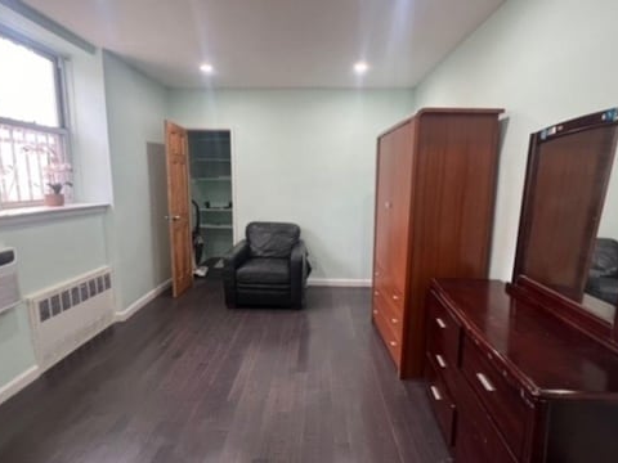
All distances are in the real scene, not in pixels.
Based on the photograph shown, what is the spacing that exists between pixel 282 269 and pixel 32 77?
2.72m

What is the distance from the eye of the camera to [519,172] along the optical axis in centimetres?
211

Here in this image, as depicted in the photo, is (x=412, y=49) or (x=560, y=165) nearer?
(x=560, y=165)

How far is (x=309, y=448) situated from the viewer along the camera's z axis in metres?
1.93

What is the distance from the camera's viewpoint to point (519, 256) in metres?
1.89

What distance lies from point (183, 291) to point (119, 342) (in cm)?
138

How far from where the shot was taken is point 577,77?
1668 millimetres

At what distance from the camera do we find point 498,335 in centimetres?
144

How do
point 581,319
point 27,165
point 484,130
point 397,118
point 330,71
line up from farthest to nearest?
1. point 397,118
2. point 330,71
3. point 27,165
4. point 484,130
5. point 581,319

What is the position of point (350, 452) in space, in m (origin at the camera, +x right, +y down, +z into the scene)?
(0.22, 1.16, 1.90)

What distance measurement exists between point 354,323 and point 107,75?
128 inches

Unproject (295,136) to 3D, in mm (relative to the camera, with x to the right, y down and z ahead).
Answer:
(-170, -1196, 4556)

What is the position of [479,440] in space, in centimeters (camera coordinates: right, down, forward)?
(69, 85, 146)

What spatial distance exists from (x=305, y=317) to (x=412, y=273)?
64.3 inches

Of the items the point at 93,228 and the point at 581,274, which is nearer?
the point at 581,274

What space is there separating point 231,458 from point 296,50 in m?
3.04

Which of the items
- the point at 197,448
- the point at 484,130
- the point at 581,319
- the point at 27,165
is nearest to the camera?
the point at 581,319

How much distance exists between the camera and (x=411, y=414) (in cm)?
220

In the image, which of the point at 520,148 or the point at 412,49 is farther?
the point at 412,49

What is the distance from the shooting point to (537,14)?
1.96m

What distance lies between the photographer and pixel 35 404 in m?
2.26

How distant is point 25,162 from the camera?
2838 millimetres

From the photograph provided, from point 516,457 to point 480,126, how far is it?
5.96 ft
